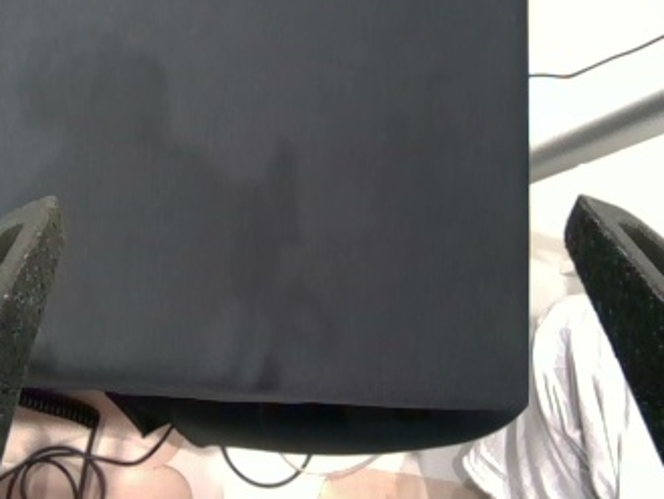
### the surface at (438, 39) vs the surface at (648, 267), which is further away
That's the surface at (438, 39).

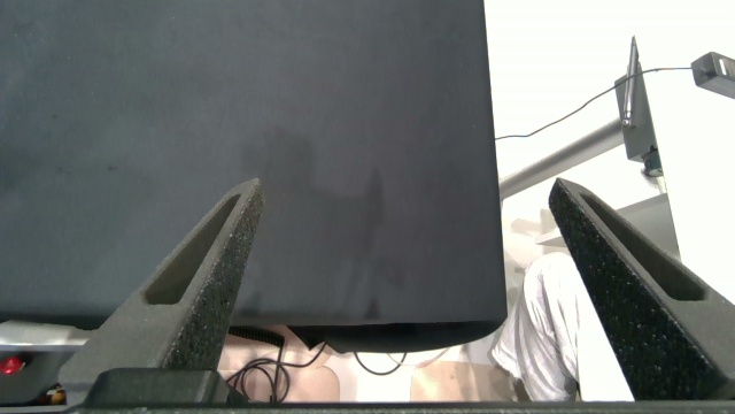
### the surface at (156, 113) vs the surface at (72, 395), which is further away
That's the surface at (156, 113).

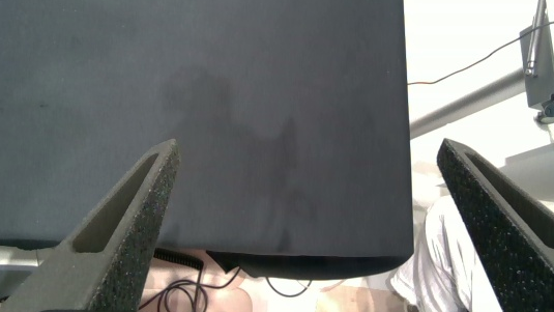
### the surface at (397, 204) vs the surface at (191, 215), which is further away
That's the surface at (397, 204).

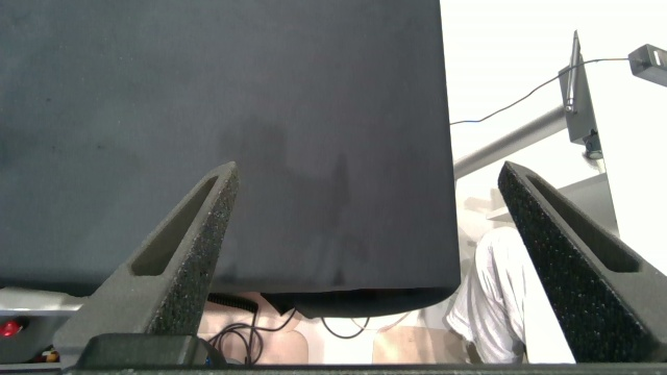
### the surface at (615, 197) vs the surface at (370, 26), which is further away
That's the surface at (615, 197).

